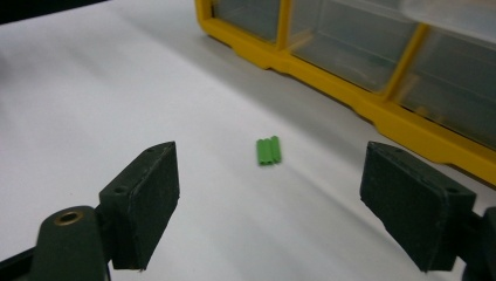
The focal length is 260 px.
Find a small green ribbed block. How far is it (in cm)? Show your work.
Position in the image: (267, 145)
Opposite edges: (258, 152), (280, 149)
Size in the image = sqrt((280 - 258)**2 + (152 - 149)**2) = 22 px
True size ~ 1.8 cm
Depth = focal length * true size / size in the image = 260 * 1.8 / 22 = 21.3 cm
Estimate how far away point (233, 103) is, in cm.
25.2
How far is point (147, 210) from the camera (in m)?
0.072
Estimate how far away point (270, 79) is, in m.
0.282
